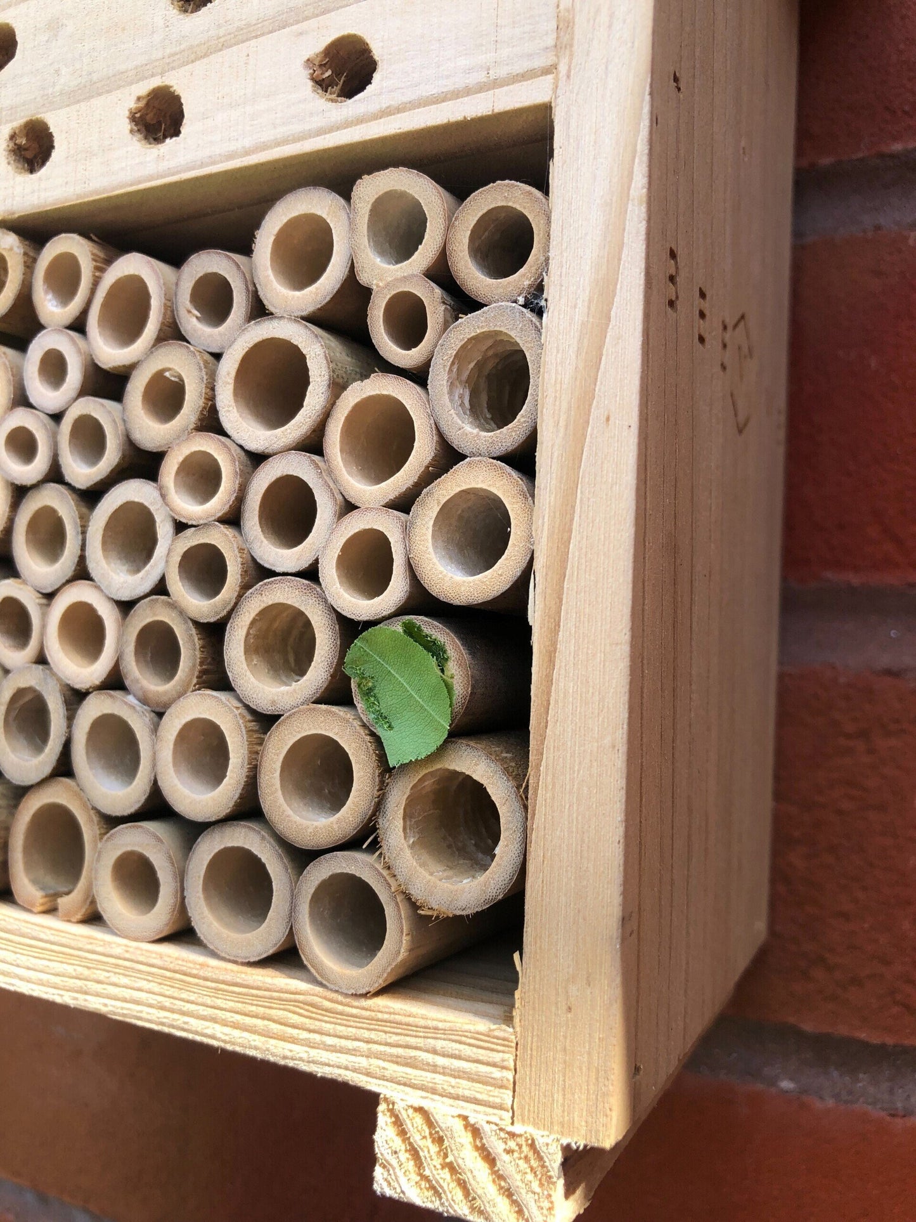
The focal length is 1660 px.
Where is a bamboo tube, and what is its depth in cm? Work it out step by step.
Location: (374, 924)
Edge pixels: (293, 914), (518, 921)
Size in pixels = sqrt((518 - 293)**2 + (921 - 914)**2) = 225 px
Physical size ~ 2.3 cm
Distance = focal length * physical size / size in pixels = 1660 * 2.3 / 225 = 17.0 cm
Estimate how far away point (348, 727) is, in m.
0.168
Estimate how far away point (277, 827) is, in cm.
17.2
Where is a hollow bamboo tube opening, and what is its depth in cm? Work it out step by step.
Location: (458, 822)
Edge pixels: (429, 910), (489, 735)
Size in pixels = sqrt((489 - 429)**2 + (910 - 735)**2) = 185 px
Physical size ~ 1.9 cm
Distance = focal length * physical size / size in pixels = 1660 * 1.9 / 185 = 17.0 cm
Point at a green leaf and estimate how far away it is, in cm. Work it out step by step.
Location: (399, 693)
Edge pixels: (370, 628), (428, 754)
Size in pixels = sqrt((428 - 370)**2 + (754 - 628)**2) = 139 px
Physical size ~ 1.4 cm
Distance = focal length * physical size / size in pixels = 1660 * 1.4 / 139 = 16.7 cm
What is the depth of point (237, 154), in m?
0.182
